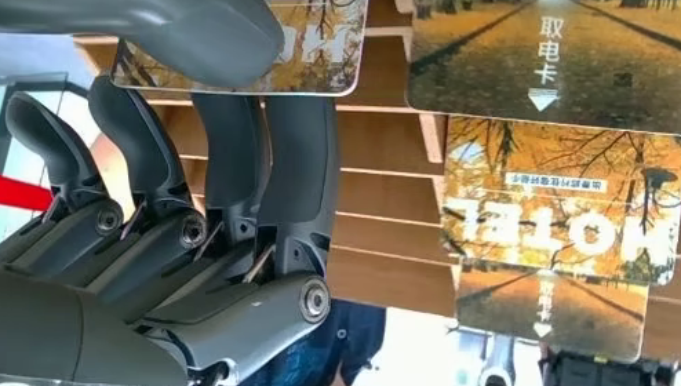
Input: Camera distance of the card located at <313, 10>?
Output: approx. 12.0cm
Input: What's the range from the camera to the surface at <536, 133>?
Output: approx. 14.7cm
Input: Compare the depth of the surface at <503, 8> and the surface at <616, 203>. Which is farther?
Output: the surface at <616, 203>
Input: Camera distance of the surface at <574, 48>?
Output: approx. 10.9cm
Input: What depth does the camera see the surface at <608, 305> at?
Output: approx. 18.5cm
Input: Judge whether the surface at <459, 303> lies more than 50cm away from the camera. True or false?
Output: false
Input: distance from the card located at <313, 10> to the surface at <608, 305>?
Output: approx. 12.6cm
